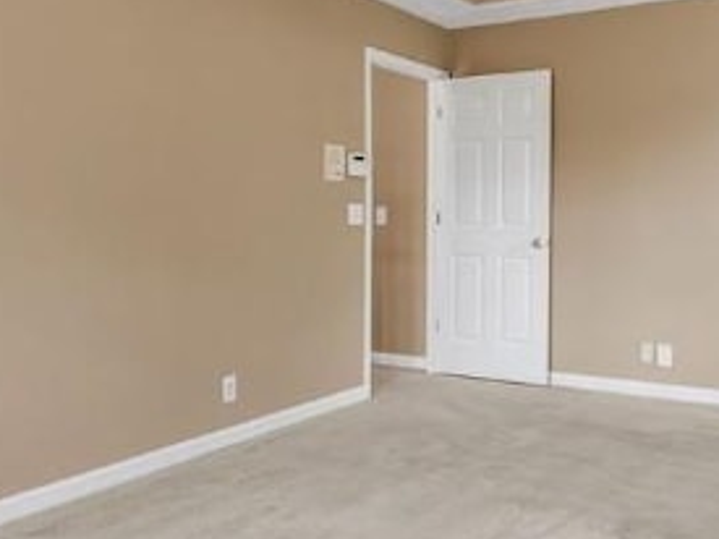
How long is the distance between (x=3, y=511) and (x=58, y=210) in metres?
1.16

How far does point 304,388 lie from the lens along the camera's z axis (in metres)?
4.75

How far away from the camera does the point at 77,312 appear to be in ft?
11.6

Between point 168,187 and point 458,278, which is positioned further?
point 458,278

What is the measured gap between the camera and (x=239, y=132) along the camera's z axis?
425 cm

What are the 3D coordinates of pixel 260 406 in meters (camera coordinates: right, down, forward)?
(-0.50, 0.71, 4.47)

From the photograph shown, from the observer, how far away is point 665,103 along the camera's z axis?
4.99 meters

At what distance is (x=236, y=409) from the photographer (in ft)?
14.2

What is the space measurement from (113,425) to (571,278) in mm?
3039

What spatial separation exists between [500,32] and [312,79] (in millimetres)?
1725

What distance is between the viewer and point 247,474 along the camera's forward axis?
3820 mm

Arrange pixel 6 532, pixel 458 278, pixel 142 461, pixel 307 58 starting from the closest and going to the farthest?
pixel 6 532, pixel 142 461, pixel 307 58, pixel 458 278

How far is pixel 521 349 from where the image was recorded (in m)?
5.59

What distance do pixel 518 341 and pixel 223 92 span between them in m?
2.68

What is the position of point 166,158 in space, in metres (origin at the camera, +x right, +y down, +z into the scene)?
(-0.88, -0.52, 3.87)

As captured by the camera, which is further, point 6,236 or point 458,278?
point 458,278

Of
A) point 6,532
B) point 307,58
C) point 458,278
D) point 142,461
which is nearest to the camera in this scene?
point 6,532

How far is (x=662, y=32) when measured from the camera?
4977 millimetres

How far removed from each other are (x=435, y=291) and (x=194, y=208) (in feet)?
7.84

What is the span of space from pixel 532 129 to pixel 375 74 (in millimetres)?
1334

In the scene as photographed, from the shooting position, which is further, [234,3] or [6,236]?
[234,3]

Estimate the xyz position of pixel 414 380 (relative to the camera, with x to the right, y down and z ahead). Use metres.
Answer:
(0.39, 0.75, 5.73)

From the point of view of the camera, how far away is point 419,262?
603 cm
